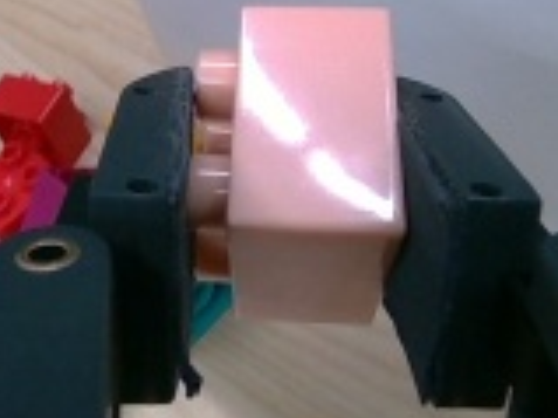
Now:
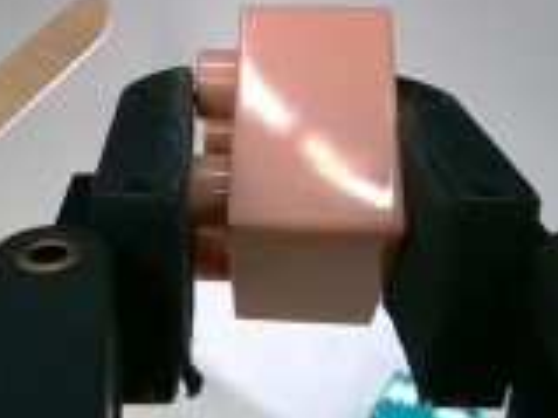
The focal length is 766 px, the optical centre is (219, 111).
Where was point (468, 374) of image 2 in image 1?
on the gripper
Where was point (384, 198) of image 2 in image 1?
moved
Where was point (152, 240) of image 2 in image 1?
on the gripper
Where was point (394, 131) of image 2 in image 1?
on the gripper
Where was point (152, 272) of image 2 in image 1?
on the gripper
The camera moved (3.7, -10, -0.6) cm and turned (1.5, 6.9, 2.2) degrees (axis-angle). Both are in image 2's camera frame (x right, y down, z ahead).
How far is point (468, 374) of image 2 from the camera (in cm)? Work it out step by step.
Match in image 1: it moves with the camera, so can't triangulate
Depth by eye ≈ 8.0 cm
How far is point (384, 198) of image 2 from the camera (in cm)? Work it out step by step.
Match in image 1: it moved, so can't triangulate
Depth by eye ≈ 8.9 cm
